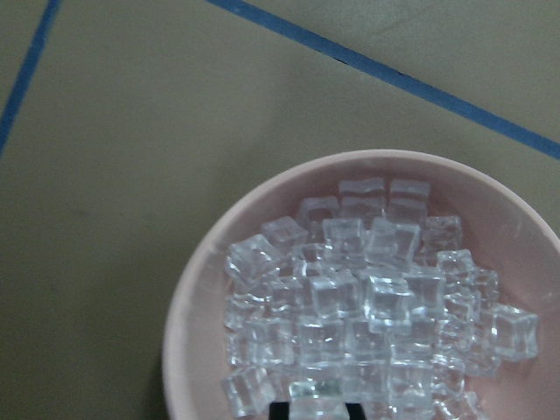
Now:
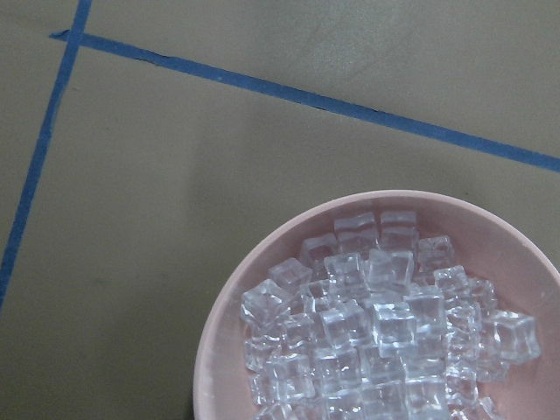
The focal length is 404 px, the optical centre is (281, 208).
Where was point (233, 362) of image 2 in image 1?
[209, 317]
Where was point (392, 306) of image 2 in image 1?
[389, 281]
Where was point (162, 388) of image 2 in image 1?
[131, 335]
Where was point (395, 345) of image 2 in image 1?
[387, 322]
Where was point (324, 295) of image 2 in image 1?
[317, 259]
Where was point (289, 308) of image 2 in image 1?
[278, 268]
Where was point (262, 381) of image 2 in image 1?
[239, 341]
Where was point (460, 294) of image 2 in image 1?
[462, 280]
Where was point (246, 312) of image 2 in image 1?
[231, 266]
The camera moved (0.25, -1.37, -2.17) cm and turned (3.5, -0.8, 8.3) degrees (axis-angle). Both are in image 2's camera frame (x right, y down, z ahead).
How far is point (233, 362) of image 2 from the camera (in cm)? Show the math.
In image 1: (209, 317)
Lens distortion: small
Without the rotation = (209, 317) rotated by (-3.5, 0.8, -8.3) degrees = (232, 353)
Parallax in y = 353 - 362 = -9 px, too small to triangulate
Depth: about 25.4 cm
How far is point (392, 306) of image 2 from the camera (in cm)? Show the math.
In image 1: (389, 281)
Lens distortion: small
Without the rotation = (389, 281) rotated by (-3.5, 0.8, -8.3) degrees = (408, 290)
Parallax in x = 408 - 392 = 16 px
Pixels from centre = 408 - 281 = 127 px
Depth = (focal length * move right - pixels from centre * move ahead) / parallax = (404 * 0.25 - 127 * (-2.17)) / 16 = (101 - (-275.59)) / 16 = 376.59 / 16 = 23.5 cm
